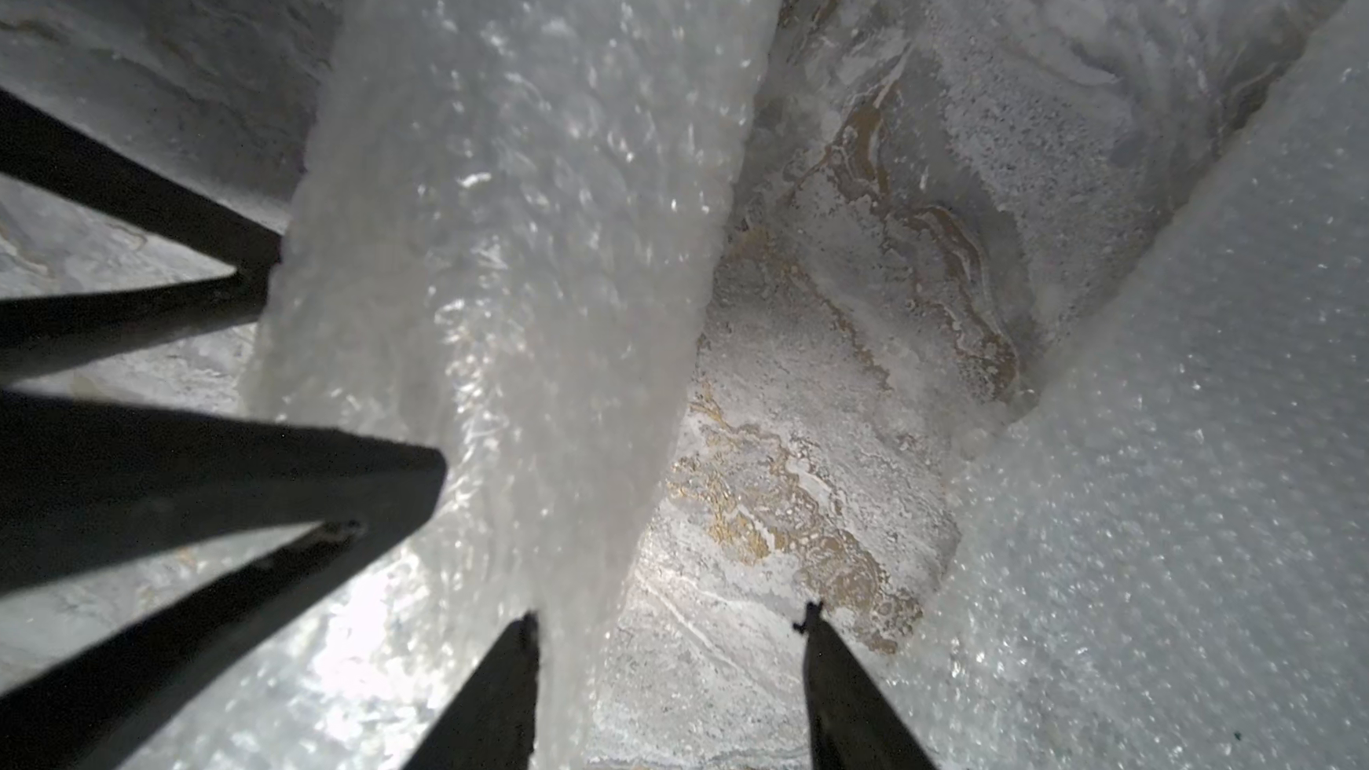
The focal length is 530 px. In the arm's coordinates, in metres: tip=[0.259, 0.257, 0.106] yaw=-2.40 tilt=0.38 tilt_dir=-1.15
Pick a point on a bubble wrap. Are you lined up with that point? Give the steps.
Bubble wrap: at (1180, 657)
Going straight down, the gripper lands at: (651, 483)
Offset right in the image ≈ 0.229 m
Offset up in the image ≈ -0.081 m
Image right, in the arm's axes = (cos(yaw), sin(yaw)) = (cos(-2.40), sin(-2.40)) = (-0.737, -0.675)
Image up, in the arm's axes = (-sin(yaw), cos(yaw)) = (0.675, -0.737)
Move = offset right · image right + offset up · image up = 0.229 · (-0.737, -0.675) + (-0.081) · (0.675, -0.737) = (-0.223, -0.095) m
Goal = tip + move = (0.259, 0.257) + (-0.223, -0.095) = (0.036, 0.162) m
Length of the move = √((-0.223)² + (-0.095)²) = 0.242 m
Lined up (within 0.02 m)? 0.242 ≥ 0.02, so no
